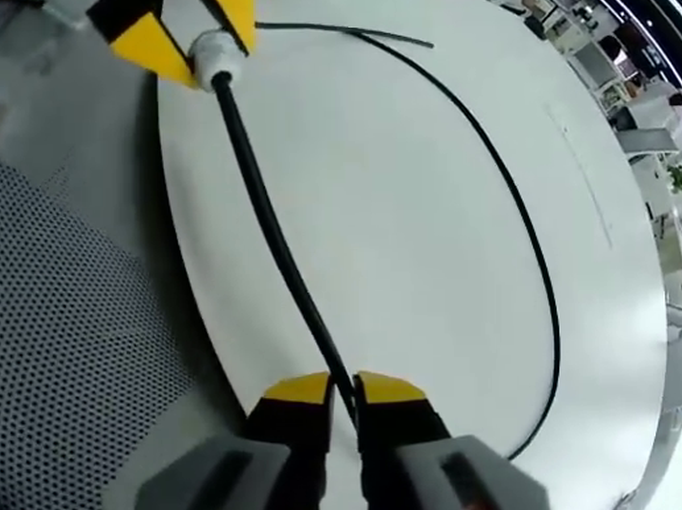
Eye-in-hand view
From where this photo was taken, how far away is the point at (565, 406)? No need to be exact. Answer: It's roughly 0.22 metres from the lens.
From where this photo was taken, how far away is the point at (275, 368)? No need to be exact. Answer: It's roughly 0.16 metres from the lens.
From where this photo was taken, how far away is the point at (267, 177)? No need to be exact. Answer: It's roughly 0.19 metres from the lens.
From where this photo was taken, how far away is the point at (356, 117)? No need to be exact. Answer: It's roughly 0.22 metres from the lens.
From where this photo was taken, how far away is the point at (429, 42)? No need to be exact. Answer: It's roughly 0.29 metres from the lens.
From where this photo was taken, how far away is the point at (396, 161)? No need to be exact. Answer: It's roughly 0.22 metres from the lens.
